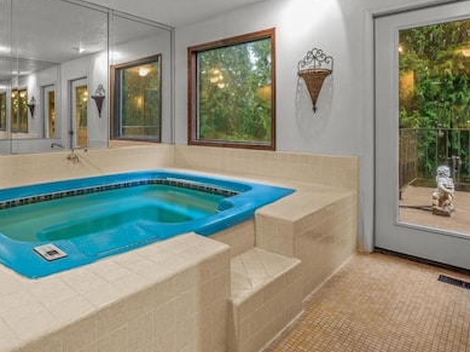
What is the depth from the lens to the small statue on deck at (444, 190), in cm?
255.5
